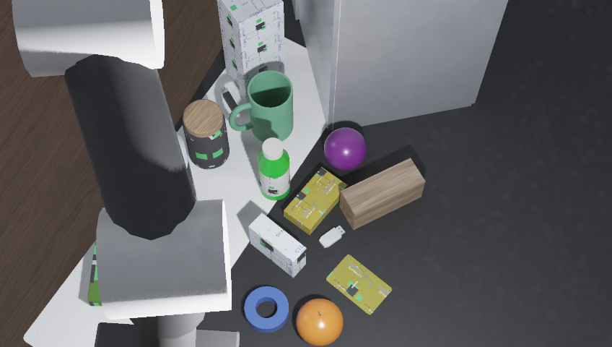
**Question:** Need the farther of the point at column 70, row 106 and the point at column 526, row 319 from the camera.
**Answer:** the point at column 70, row 106

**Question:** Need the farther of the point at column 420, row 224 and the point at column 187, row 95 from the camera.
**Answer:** the point at column 187, row 95

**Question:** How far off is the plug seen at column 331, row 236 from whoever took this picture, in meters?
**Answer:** 1.42 metres

